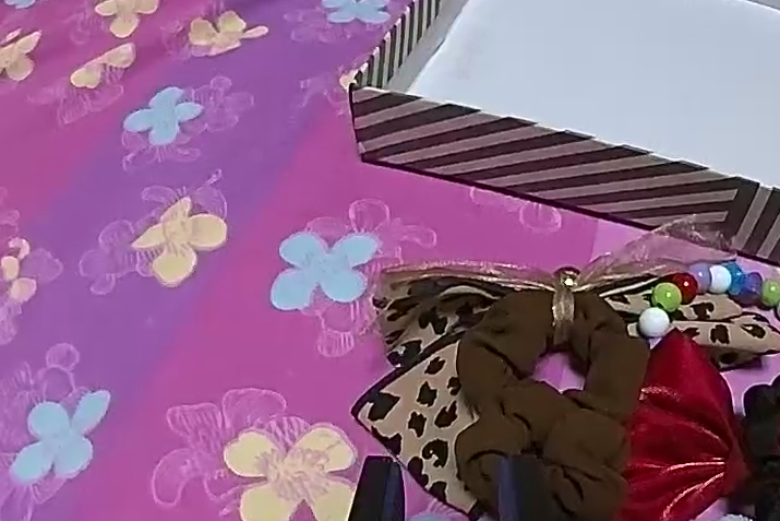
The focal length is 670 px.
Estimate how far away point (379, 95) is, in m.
0.239
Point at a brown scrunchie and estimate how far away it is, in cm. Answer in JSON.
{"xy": [572, 430], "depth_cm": 16.2}
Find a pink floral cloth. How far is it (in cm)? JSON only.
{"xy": [93, 371], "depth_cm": 21.0}
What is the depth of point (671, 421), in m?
0.183
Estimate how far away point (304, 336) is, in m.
0.221
